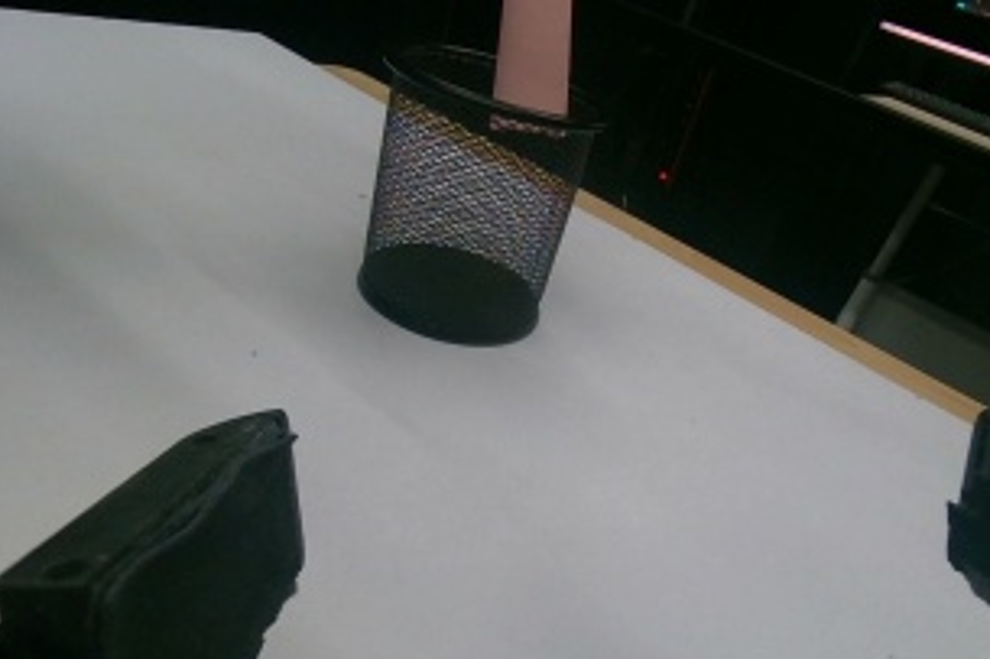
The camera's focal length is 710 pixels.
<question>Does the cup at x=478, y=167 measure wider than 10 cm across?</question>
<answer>nope</answer>
